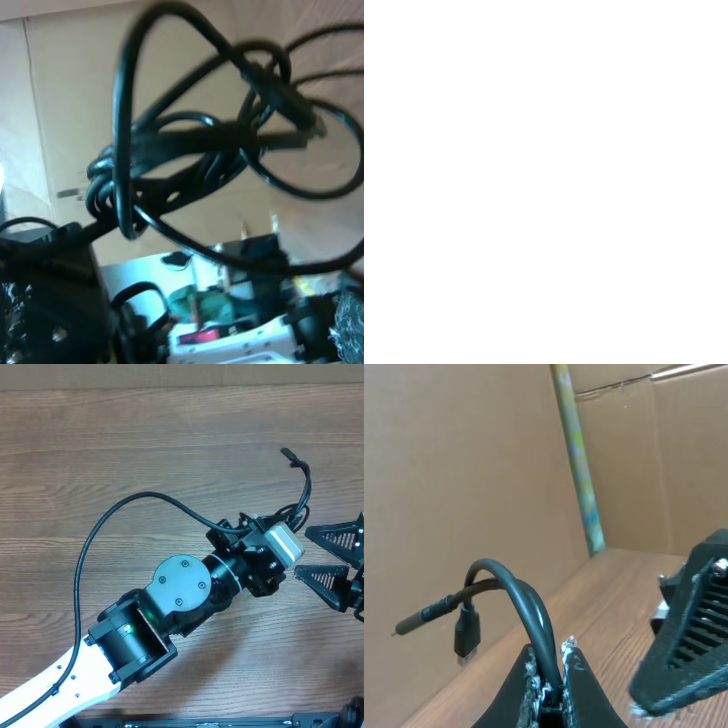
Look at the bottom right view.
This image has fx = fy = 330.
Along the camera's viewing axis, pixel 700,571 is thirteen centimetres out.
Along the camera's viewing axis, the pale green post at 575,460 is eighty-nine centimetres out.
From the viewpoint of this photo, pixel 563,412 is eighty-four centimetres away.
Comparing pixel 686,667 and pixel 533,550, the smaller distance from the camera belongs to pixel 686,667.
